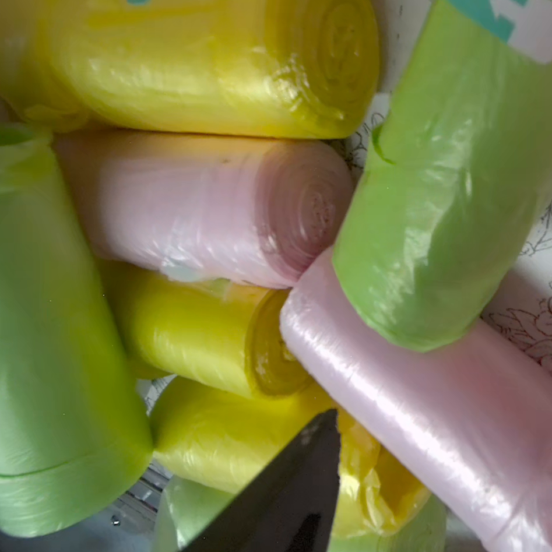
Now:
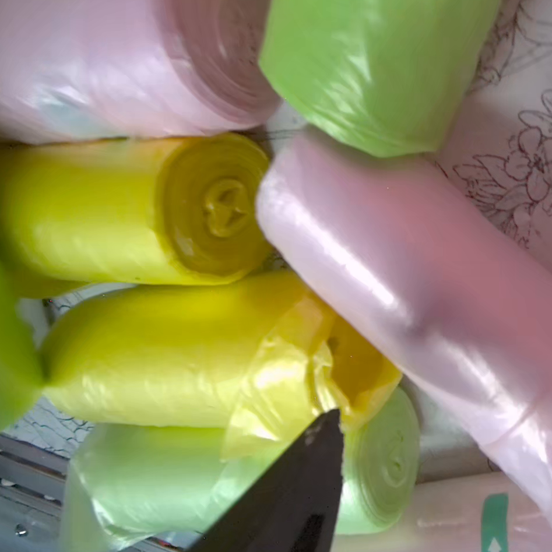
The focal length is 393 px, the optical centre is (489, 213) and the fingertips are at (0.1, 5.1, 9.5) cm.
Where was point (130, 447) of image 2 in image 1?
[210, 496]
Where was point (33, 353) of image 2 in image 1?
[146, 424]
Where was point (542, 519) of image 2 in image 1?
out of view
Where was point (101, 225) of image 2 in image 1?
[202, 349]
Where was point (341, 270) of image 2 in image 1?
[380, 412]
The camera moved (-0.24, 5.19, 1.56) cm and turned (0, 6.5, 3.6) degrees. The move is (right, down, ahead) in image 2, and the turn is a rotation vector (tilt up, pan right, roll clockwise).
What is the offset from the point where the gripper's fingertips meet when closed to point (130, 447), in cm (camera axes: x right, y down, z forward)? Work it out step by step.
In image 1: (210, 496)
Lens distortion: small, but non-square pixels can throw off triangulation
Depth ≈ 16.4 cm
Right of the camera ≈ -15.0 cm
Down from the camera ≈ 9.1 cm
Offset = (right, down, depth) - fingertips = (-15.0, 9.1, 16.4) - (0.1, 5.1, 9.5) = (-15.1, 4.0, 6.9) cm
Between the fingers? no
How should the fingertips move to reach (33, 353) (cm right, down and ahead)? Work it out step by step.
In image 1: (146, 424)
Lens distortion: small
With the camera's turn undone = (146, 424) rotated by (0, -6.5, -3.6) degrees = (75, 473)
Parallax in y = 473 - 353 = 120 px
Pixels from centre = 473 - 213 = 260 px
Depth = (focal length × move down - pixels from centre × move ahead) / parallax = (393 × 5.19 - 260 × 1.56) / 120 = (2039.67 - 405.6) / 120 = 1634.07 / 120 = 13.6 cm
Right of the camera ≈ -15.8 cm
Down from the camera ≈ 4.5 cm
Offset = (right, down, depth) - fingertips = (-15.8, 4.5, 13.6) - (0.1, 5.1, 9.5) = (-15.9, -0.6, 4.1) cm
Between the fingers? no
